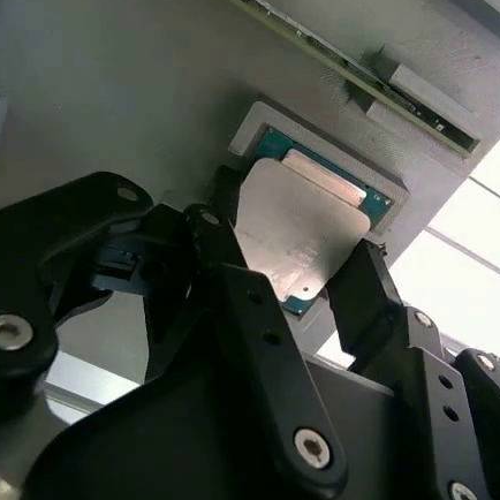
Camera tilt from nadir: 29°
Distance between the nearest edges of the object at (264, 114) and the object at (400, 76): 0.8 inches
